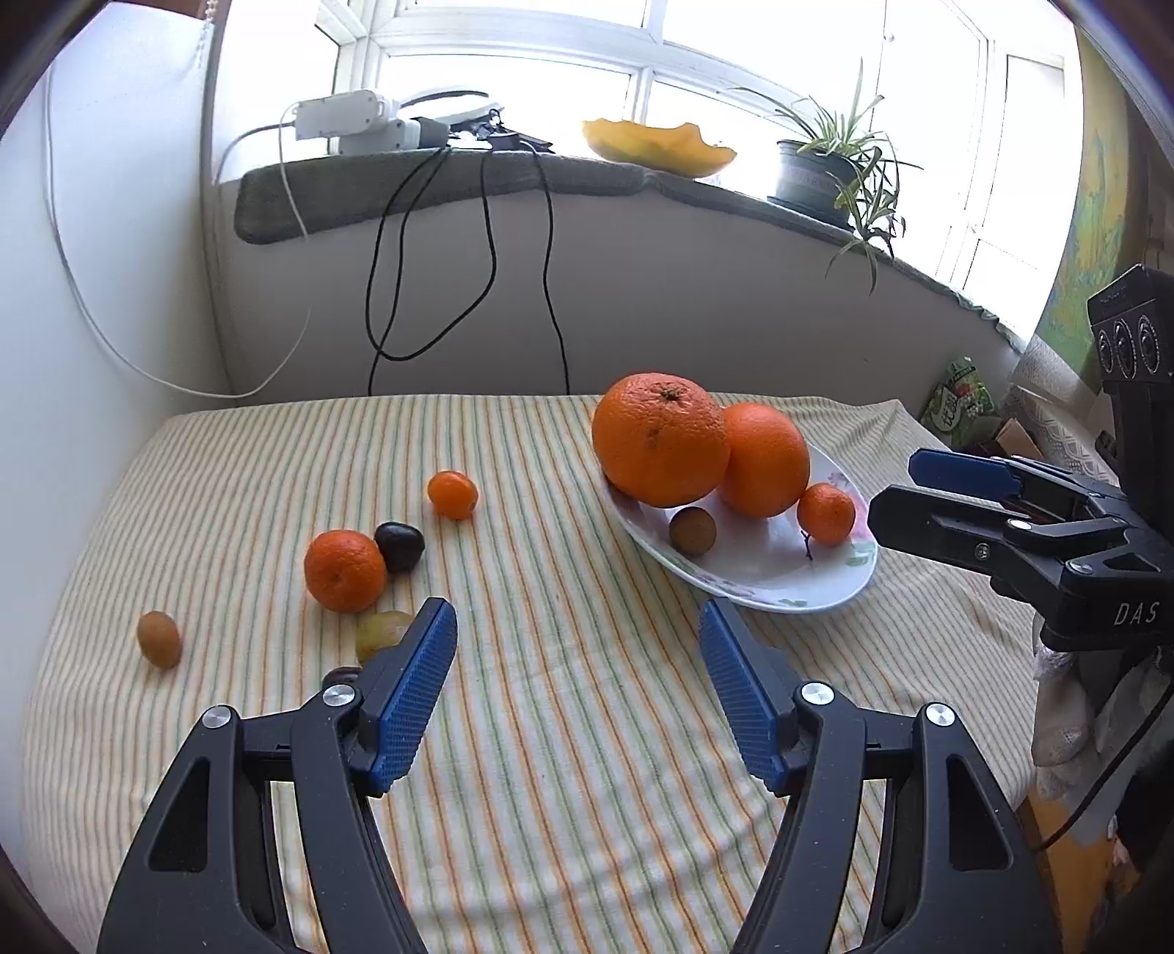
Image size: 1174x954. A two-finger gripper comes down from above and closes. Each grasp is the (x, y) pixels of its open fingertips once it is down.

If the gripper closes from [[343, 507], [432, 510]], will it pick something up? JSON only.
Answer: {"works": false, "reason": "finger_hits_object"}

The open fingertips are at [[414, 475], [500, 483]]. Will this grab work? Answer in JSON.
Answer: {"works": false, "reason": "misses"}

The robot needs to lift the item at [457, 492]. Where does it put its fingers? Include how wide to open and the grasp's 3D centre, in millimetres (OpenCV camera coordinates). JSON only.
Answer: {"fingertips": [[408, 495], [500, 499]], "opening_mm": 53, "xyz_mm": [-70, 5, 248]}

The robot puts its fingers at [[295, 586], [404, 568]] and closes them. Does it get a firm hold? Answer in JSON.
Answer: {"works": true}

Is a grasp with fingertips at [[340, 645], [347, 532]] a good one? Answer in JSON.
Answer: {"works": true}

